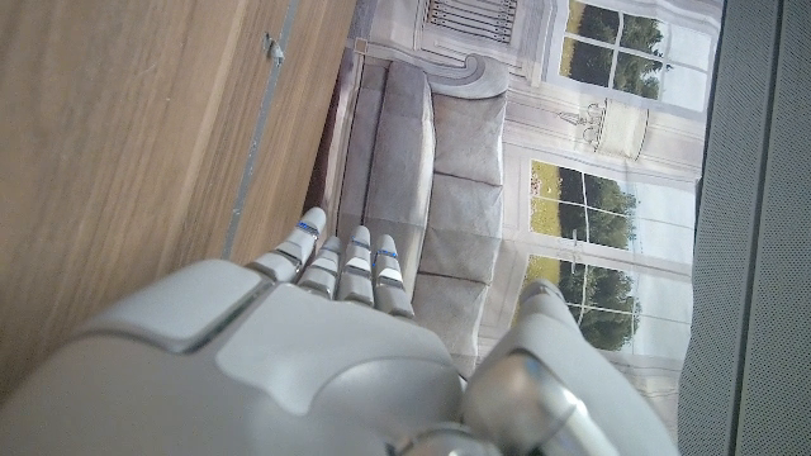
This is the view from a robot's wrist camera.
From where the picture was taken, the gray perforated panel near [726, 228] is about 114.5 cm away.
